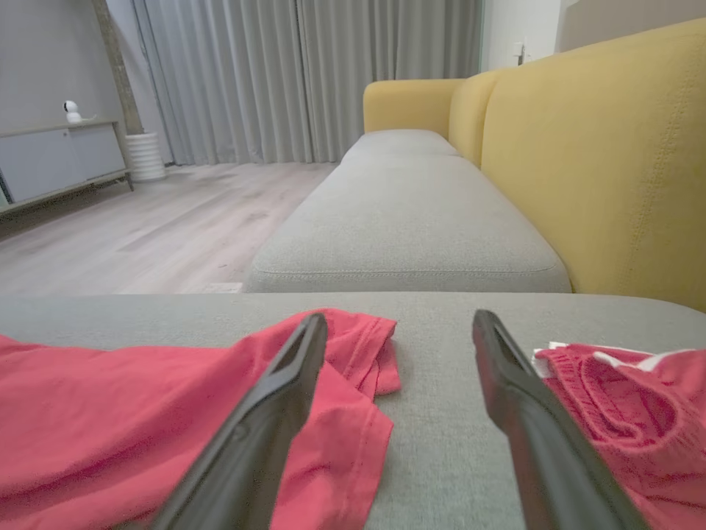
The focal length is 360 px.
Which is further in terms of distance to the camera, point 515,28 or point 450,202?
point 515,28

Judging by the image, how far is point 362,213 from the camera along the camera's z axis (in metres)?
0.731

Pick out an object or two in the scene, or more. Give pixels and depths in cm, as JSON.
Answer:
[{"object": "smooth yellow backrest", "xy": [660, 147], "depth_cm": 41.2}]

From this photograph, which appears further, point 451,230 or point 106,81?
point 106,81

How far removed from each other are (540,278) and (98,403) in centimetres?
55.5

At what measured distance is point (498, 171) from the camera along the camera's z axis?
1148mm

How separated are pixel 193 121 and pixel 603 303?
4.142m

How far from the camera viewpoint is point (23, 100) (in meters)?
2.437

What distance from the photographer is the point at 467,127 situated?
65.81 inches

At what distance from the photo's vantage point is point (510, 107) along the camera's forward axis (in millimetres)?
1053

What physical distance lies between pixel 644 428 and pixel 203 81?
4.194m

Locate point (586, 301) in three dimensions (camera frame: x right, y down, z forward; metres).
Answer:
(0.269, 0.041, 0.387)

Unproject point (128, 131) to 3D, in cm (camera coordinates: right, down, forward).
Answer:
(-181.1, -107.6, 319.8)

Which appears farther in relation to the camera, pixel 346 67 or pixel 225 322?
pixel 346 67

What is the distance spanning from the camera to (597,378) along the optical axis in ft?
0.739

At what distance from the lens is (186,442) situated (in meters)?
0.222

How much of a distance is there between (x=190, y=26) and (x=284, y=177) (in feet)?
5.538

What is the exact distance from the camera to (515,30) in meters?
2.059
